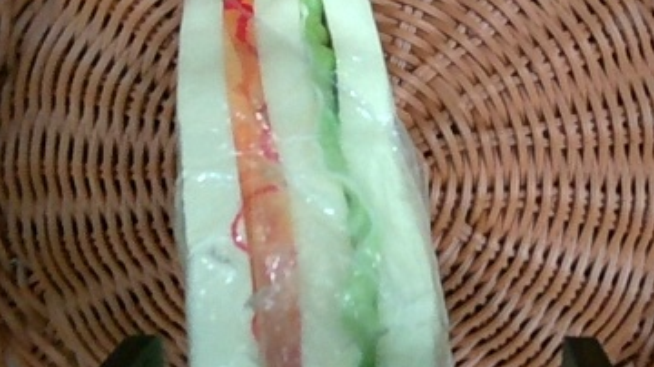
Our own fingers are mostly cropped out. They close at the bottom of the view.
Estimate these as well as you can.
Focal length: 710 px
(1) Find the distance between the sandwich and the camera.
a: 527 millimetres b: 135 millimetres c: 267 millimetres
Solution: b: 135 millimetres
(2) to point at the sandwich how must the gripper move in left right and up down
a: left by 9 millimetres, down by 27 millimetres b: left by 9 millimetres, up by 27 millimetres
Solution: b: left by 9 millimetres, up by 27 millimetres
